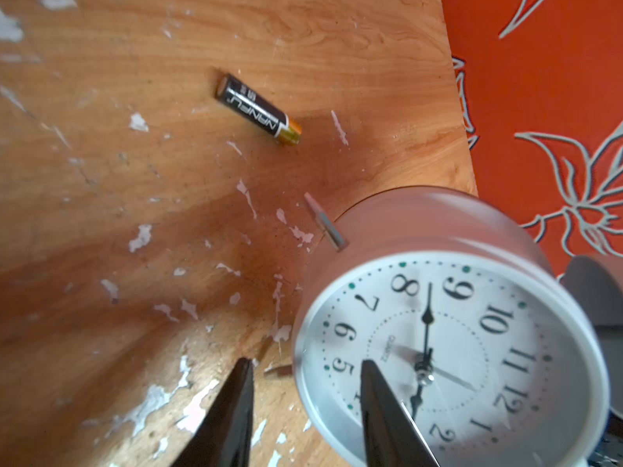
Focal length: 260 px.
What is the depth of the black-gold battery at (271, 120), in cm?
13.4
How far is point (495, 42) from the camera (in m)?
0.468
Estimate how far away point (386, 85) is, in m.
0.272
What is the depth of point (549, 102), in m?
0.450
